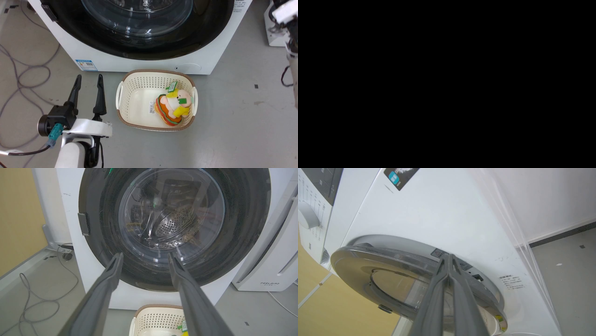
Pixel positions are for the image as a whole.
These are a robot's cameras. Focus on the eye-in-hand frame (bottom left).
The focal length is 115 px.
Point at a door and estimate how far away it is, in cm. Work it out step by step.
Location: (239, 226)
Endpoints: (81, 229), (262, 229)
Apparent size = 262 - 81 = 181 px
Real size ≈ 48.8 cm
Depth = focal length * real size / apparent size = 115 * 48.8 / 181 = 31.0 cm
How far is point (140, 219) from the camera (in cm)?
38.2
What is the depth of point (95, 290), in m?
0.069
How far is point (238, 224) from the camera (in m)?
0.305
